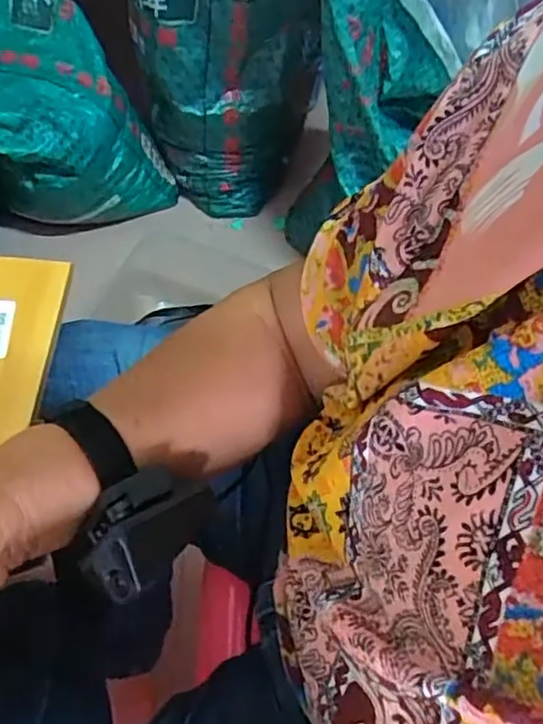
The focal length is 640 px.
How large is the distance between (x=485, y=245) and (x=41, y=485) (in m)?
0.198

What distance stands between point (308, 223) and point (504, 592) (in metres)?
0.946

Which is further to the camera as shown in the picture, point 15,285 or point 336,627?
point 15,285

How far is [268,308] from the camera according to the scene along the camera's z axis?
0.369 metres

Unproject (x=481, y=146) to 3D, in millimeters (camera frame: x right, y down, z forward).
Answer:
(76, -79, 233)

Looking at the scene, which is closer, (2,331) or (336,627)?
(336,627)

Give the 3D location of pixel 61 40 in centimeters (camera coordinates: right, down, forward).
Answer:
(-34.4, -52.7, 101.3)

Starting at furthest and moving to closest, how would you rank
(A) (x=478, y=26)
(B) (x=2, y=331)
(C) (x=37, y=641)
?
(A) (x=478, y=26) > (C) (x=37, y=641) > (B) (x=2, y=331)

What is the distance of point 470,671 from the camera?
0.704 feet

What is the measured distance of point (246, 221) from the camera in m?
1.186

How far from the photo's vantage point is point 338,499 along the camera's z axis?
0.920 feet

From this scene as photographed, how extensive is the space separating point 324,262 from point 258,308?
0.215 feet

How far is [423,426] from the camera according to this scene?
0.239 metres

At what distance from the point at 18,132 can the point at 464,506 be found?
2.997ft

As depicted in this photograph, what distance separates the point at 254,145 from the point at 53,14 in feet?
1.280

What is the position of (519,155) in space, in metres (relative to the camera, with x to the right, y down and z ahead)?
(0.084, -0.071, 0.218)

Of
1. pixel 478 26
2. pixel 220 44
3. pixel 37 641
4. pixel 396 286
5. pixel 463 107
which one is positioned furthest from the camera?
pixel 220 44

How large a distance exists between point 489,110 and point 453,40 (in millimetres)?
741

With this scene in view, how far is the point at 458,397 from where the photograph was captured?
226mm

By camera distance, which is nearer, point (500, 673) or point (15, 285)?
point (500, 673)

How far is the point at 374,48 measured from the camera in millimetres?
906

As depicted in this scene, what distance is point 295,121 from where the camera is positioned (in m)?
1.155

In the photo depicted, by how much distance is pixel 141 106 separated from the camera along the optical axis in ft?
3.668
